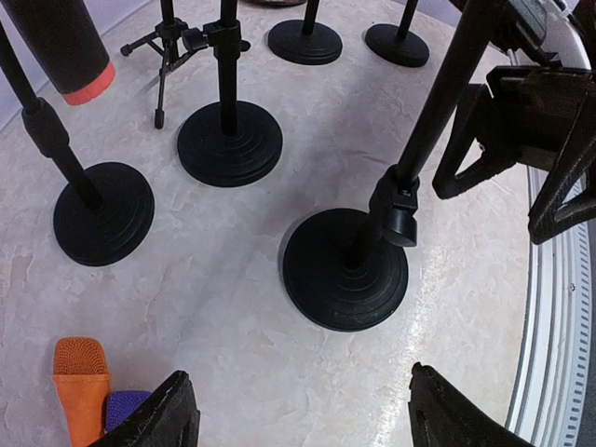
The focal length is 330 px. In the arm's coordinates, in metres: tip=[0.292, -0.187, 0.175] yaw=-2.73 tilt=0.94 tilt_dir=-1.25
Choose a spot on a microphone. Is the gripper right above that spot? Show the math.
Microphone: pixel (57, 28)
Going straight down, the gripper lands at: (278, 384)
Offset right in the picture: about -0.110 m
Offset up in the picture: about 0.125 m
Picture right, in the arm's axes = (cos(yaw), sin(yaw)) = (cos(-2.73), sin(-2.73)) = (-0.916, -0.400)
Picture up, in the arm's axes = (-sin(yaw), cos(yaw)) = (0.400, -0.916)
Move = offset right * picture right + offset up * picture up = -0.110 * (-0.916, -0.400) + 0.125 * (0.400, -0.916) = (0.151, -0.071) m
New position = tip + move = (0.292, -0.187) + (0.151, -0.071) = (0.443, -0.258) m
Length of the move = sqrt(0.151^2 + (-0.071)^2) = 0.167 m
Lined up (within 0.02 m)? 0.167 >= 0.02, so no
